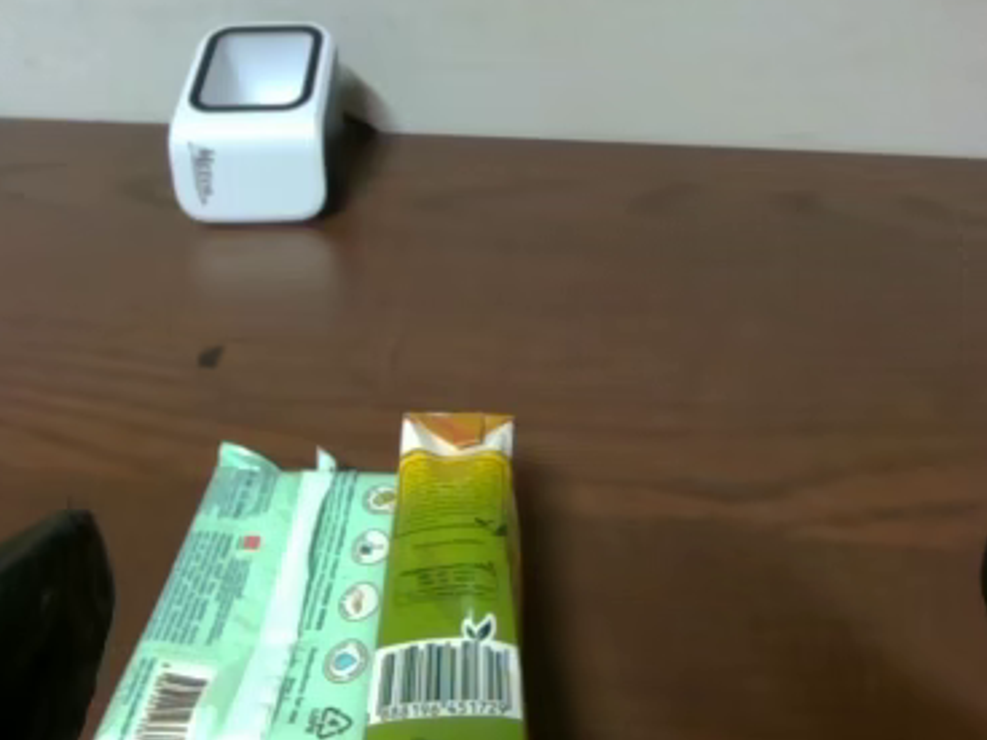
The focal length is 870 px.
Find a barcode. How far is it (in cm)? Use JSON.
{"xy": [441, 676], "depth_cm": 20.2}
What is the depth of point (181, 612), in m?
0.259
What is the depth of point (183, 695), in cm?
23.6
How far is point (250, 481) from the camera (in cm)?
30.3
